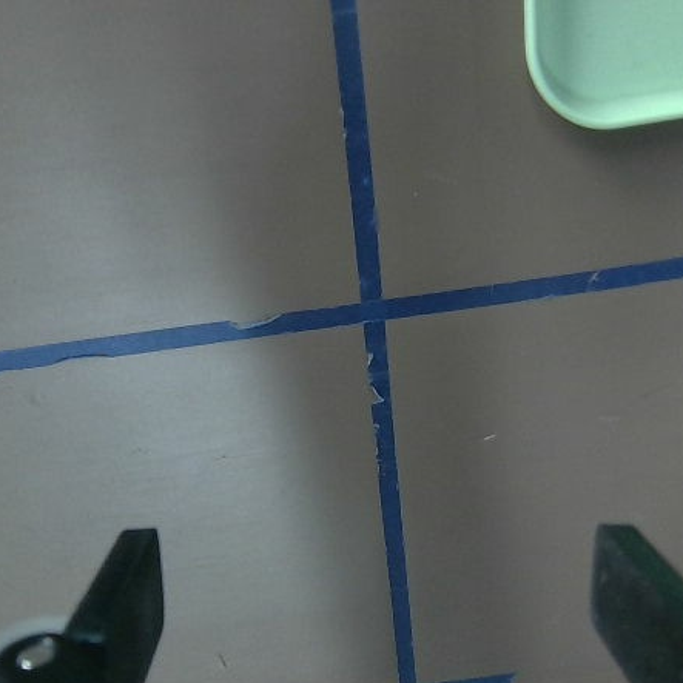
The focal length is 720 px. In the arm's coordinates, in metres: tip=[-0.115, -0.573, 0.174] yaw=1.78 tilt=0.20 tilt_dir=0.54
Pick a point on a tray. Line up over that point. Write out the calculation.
Tray: at (611, 62)
Spot straight below the gripper: (331, 303)
Offset right in the picture ≈ 0.114 m
Offset up in the picture ≈ 0.097 m
Picture right, in the arm's axes = (cos(yaw), sin(yaw)) = (cos(1.78), sin(1.78)) = (-0.208, 0.978)
Picture up, in the arm's axes = (-sin(yaw), cos(yaw)) = (-0.978, -0.208)
Move = offset right × picture right + offset up × picture up = 0.114 × (-0.208, 0.978) + 0.097 × (-0.978, -0.208) = (-0.119, 0.091) m
Goal = tip + move = (-0.115, -0.573) + (-0.119, 0.091) = (-0.234, -0.482) m
Distance to move = √((-0.119)² + 0.091²) = 0.150 m
Lined up before the move (within 0.02 m)? 0.150 ≥ 0.02, so no
